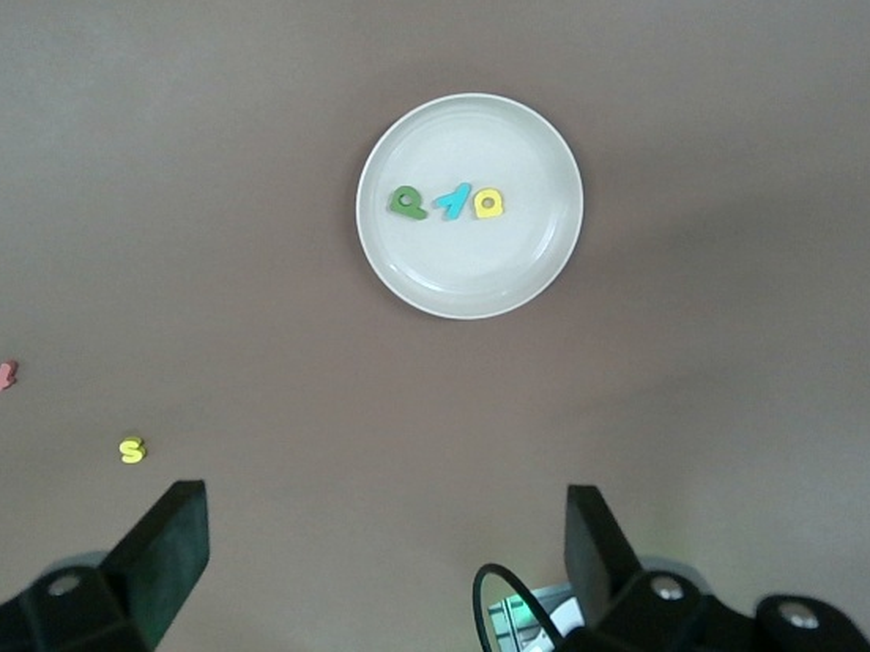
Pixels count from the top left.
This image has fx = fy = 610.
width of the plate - 19.6 cm
